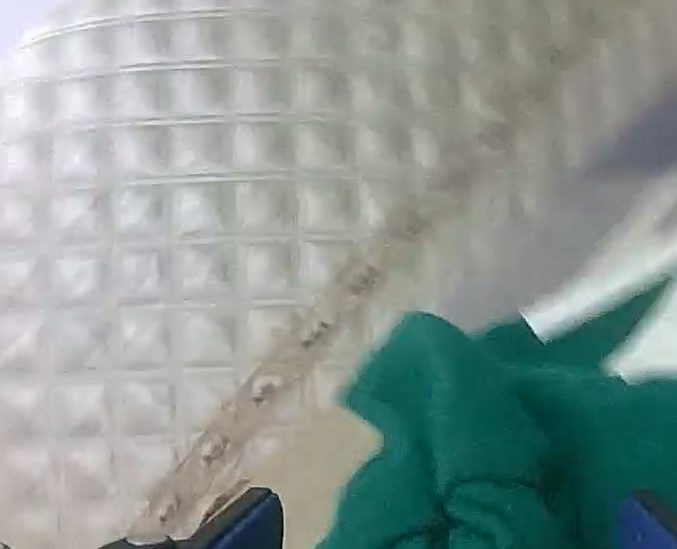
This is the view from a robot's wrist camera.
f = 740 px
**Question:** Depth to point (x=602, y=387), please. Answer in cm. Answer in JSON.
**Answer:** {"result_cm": 21}

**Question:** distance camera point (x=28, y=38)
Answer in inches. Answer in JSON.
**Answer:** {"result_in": 23}

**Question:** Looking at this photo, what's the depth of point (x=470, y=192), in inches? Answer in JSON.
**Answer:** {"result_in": 24}

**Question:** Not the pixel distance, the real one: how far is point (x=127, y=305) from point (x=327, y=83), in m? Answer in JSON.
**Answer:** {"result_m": 0.24}

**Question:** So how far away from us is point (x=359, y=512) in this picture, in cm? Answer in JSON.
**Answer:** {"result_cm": 21}

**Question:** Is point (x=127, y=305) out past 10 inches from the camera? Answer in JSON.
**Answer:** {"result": true}

